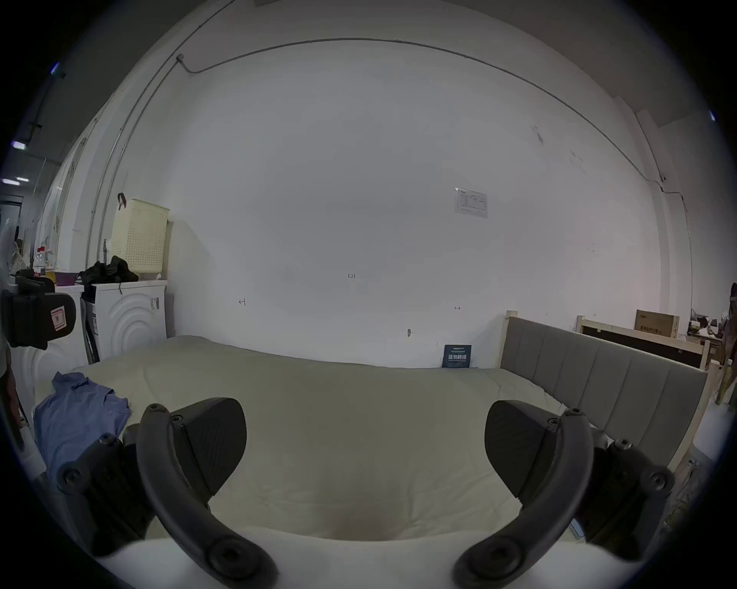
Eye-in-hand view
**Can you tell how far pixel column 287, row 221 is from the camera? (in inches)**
44.8 inches

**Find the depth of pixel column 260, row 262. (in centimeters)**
114.8 centimeters

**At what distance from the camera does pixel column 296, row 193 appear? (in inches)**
44.4 inches

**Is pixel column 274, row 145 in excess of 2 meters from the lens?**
no

